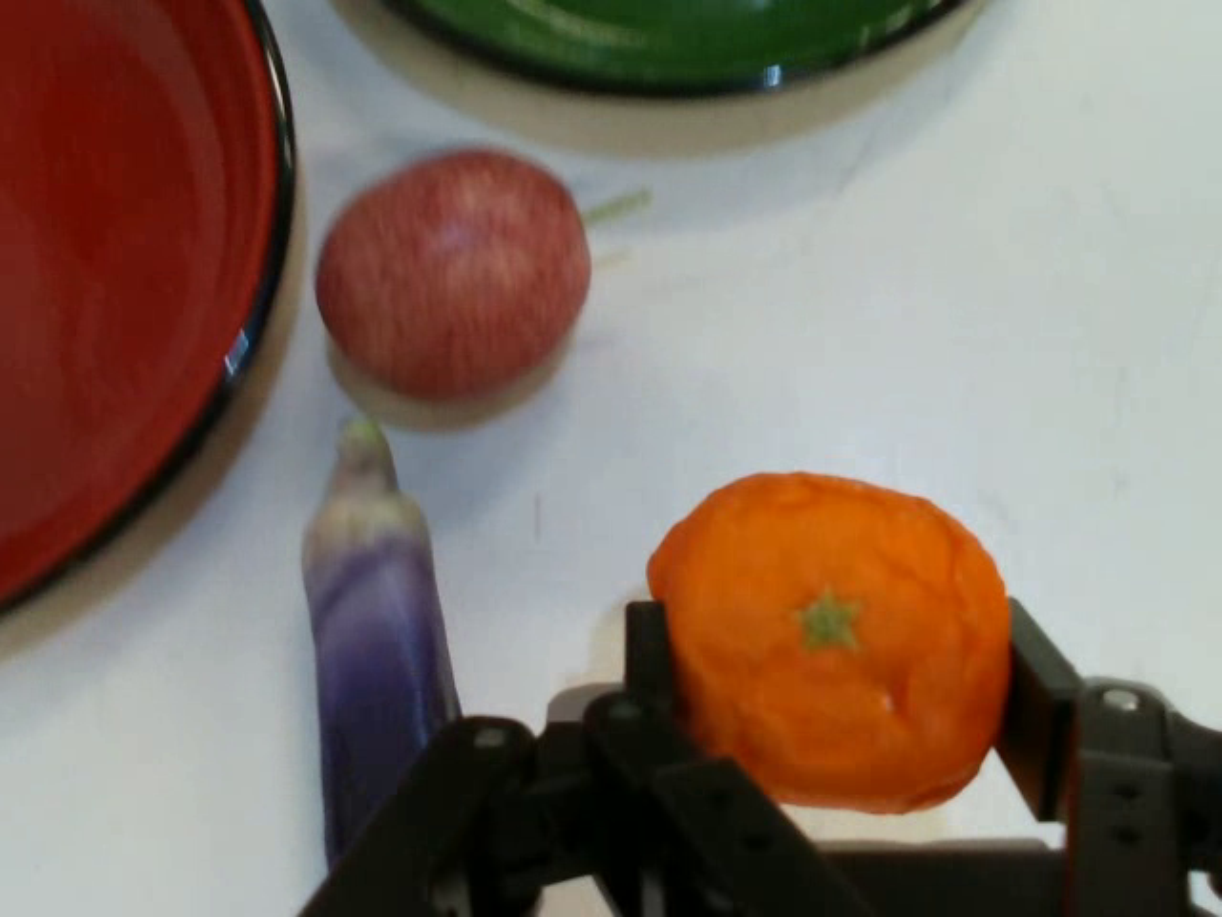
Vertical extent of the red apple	54 millimeters
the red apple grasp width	65 millimeters
